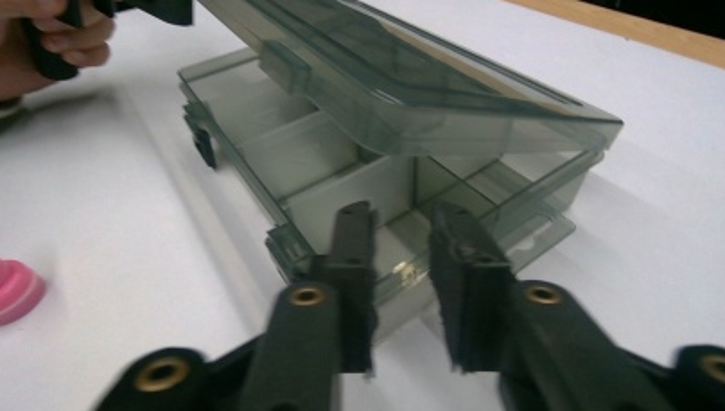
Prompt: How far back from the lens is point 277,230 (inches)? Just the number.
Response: 5

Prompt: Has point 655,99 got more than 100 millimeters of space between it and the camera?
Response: yep

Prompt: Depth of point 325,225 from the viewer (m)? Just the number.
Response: 0.16

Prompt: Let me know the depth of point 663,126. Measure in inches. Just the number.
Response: 9

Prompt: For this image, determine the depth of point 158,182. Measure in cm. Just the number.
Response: 23

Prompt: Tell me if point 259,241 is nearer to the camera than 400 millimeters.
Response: yep

